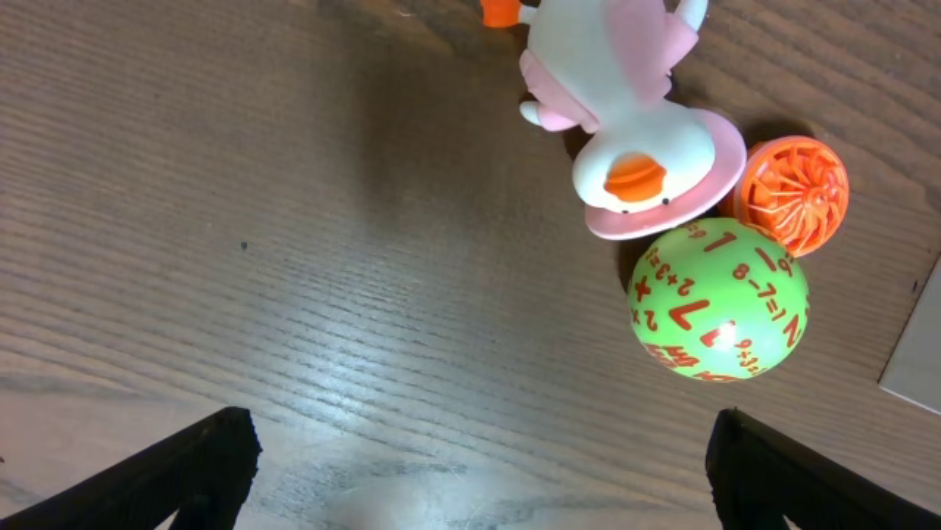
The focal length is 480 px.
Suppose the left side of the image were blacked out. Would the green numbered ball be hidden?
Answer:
No.
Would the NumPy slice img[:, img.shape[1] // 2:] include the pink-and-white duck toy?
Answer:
Yes.
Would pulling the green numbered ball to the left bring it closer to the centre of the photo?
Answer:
Yes.
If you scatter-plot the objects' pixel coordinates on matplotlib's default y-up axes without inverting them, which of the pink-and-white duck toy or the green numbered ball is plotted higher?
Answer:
The green numbered ball.
